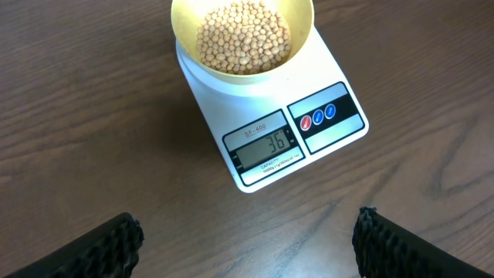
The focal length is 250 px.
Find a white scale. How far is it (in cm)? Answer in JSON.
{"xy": [280, 127], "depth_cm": 25.2}
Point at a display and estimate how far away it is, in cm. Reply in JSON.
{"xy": [272, 144], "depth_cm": 24.9}
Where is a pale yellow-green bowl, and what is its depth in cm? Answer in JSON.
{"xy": [301, 16], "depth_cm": 22.3}
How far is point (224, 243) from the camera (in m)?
0.24
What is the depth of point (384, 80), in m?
0.29
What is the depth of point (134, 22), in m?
0.30
